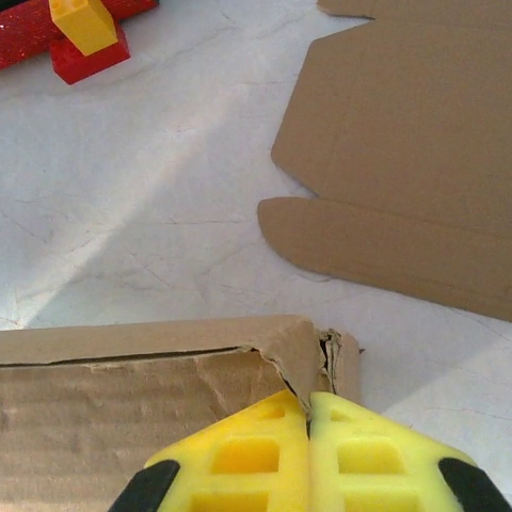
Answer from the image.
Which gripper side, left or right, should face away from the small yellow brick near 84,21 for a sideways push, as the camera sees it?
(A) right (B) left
A
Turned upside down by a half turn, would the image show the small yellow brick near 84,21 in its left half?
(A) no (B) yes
A
